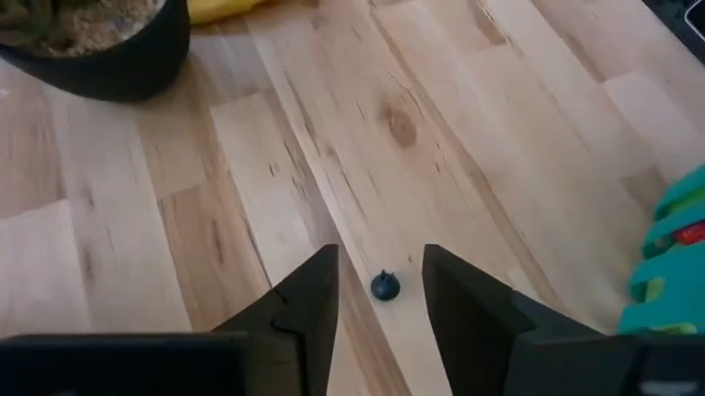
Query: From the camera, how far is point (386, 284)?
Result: 184 mm from the camera.
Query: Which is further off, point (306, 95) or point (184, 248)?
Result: It would be point (306, 95).
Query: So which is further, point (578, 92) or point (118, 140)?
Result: Probably point (578, 92).
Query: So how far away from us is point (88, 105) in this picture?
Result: 221 mm from the camera.
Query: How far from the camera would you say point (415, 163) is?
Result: Estimated at 224 mm.
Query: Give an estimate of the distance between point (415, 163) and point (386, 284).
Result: approx 81 mm
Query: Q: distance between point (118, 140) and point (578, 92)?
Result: ~311 mm
